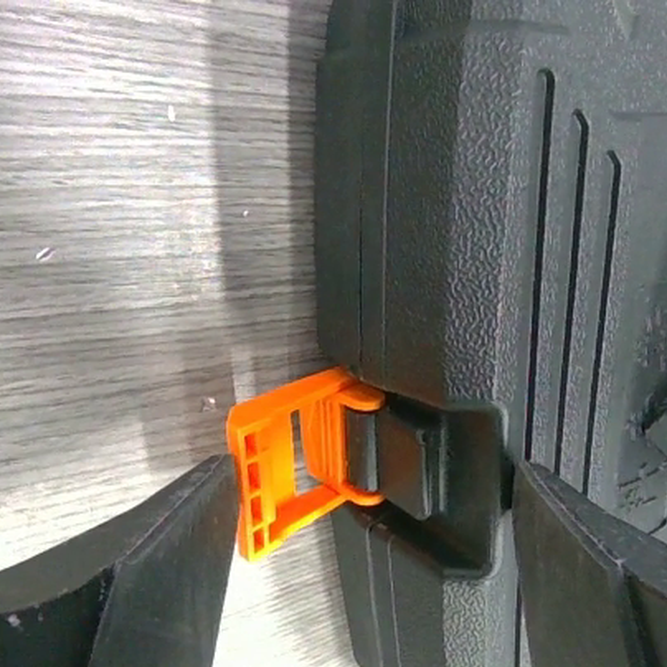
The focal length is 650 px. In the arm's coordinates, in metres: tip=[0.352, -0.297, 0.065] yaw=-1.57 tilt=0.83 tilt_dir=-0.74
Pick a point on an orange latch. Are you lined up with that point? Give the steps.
Orange latch: pixel (274, 510)
Going straight down, the gripper lands at: (335, 452)
Error right in the image: about -0.018 m
Error up in the image: about -0.011 m
Image right, in the arm's axes = (cos(yaw), sin(yaw)) = (cos(-1.57), sin(-1.57)) = (0.001, -1.000)
Image up, in the arm's axes = (-sin(yaw), cos(yaw)) = (1.000, 0.001)
Move = error right * image right + error up * image up = -0.018 * (0.001, -1.000) + (-0.011) * (1.000, 0.001) = (-0.011, 0.018) m
Target = tip + move = (0.352, -0.297) + (-0.011, 0.018) = (0.341, -0.279) m
Length of the move = sqrt((-0.011)^2 + 0.018^2) = 0.021 m
Lined up (within 0.02 m)? 0.021 >= 0.02, so no
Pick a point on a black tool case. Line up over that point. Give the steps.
Black tool case: pixel (565, 185)
Going straight down, the gripper lands at: (335, 452)
Error right in the image: about 0.028 m
Error up in the image: about 0.063 m
Image right, in the arm's axes = (cos(yaw), sin(yaw)) = (cos(-1.57), sin(-1.57)) = (0.001, -1.000)
Image up, in the arm's axes = (-sin(yaw), cos(yaw)) = (1.000, 0.001)
Move = error right * image right + error up * image up = 0.028 * (0.001, -1.000) + 0.063 * (1.000, 0.001) = (0.063, -0.028) m
Target = tip + move = (0.352, -0.297) + (0.063, -0.028) = (0.415, -0.325) m
Length of the move = sqrt(0.063^2 + (-0.028)^2) = 0.069 m
Lined up before moving (within 0.02 m)? 0.069 >= 0.02, so no
